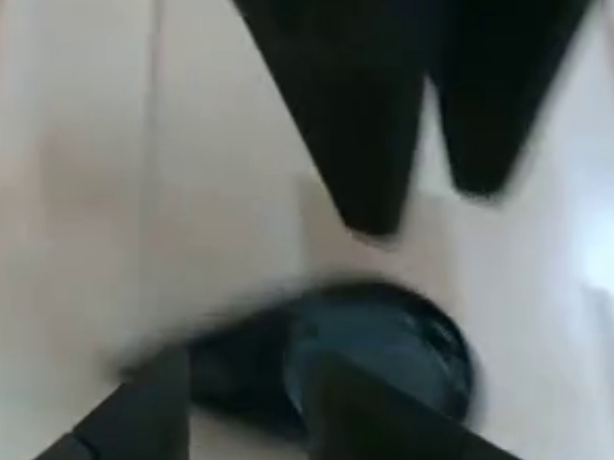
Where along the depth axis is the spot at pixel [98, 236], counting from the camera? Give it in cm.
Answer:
The spot at pixel [98, 236] sits about 16.7 cm away.
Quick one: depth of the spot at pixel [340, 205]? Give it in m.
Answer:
Close to 0.141 m.
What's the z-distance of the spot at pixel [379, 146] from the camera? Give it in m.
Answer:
About 0.128 m from the camera.
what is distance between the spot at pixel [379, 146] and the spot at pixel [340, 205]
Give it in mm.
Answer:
I get 18 mm.
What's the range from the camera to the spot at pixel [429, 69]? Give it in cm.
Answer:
That's 12.1 cm.
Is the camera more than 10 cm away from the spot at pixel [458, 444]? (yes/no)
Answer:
No.
